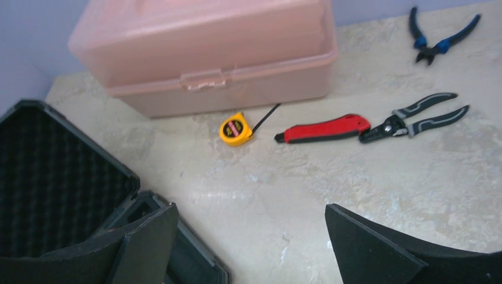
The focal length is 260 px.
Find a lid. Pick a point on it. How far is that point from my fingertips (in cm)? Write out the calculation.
Where the fingertips would meet: pixel (251, 208), depth ≈ 14.6 cm
Lid: pixel (187, 41), depth ≈ 37.8 cm
Ahead = object depth - fingertip depth = 37.8 - 14.6 = 23.2 cm
Right of the fingertips ≈ -9.8 cm
Down from the fingertips ≈ -18.9 cm
Straight-line distance = √(ahead² + right² + down²) = √(23.2² + (-9.8)² + (-18.9)²) = 31.5 cm
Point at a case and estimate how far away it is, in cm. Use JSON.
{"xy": [72, 203], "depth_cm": 41.6}
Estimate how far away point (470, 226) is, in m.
0.34
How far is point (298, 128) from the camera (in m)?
0.46
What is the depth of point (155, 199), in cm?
42.0
